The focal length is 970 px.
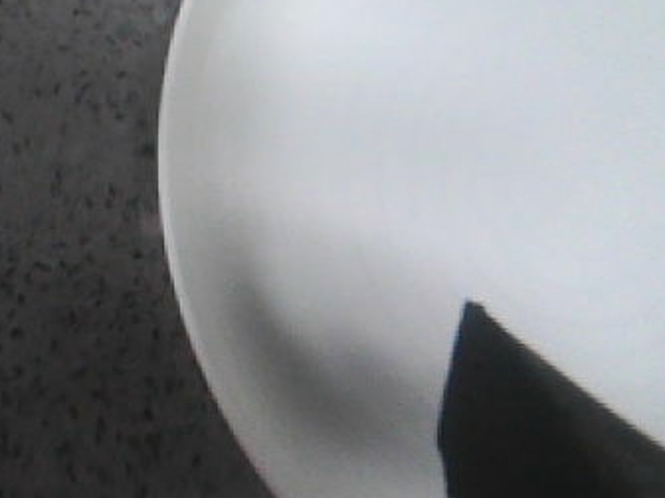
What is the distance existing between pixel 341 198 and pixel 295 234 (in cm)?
1.2

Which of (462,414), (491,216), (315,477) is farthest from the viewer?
(491,216)

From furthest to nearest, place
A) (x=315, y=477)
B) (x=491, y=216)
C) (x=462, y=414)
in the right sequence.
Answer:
(x=491, y=216)
(x=315, y=477)
(x=462, y=414)

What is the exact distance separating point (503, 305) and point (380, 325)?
2.6 cm

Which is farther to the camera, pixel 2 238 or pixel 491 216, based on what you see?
pixel 491 216

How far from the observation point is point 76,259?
189mm

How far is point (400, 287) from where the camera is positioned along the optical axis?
0.202 m

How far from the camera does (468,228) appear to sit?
8.14 inches

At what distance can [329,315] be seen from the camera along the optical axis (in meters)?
0.198

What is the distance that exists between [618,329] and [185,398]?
0.090m

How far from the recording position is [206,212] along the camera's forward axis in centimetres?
18.9

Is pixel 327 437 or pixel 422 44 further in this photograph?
pixel 422 44

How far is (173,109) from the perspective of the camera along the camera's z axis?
17.9cm

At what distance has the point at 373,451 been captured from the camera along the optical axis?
19.2cm

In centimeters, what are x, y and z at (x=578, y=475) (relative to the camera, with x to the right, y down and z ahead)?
(2.1, 1.9, 8.9)

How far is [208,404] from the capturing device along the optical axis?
0.627 ft

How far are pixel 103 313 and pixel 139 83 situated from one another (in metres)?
0.048

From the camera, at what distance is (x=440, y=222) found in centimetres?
20.6

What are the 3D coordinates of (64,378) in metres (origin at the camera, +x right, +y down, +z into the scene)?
(-0.051, 0.025, 0.185)

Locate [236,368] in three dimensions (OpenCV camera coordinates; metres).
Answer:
(-0.018, 0.022, 0.184)

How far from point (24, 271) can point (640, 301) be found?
126 mm

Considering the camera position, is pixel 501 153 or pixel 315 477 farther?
pixel 501 153

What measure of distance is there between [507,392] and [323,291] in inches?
3.86
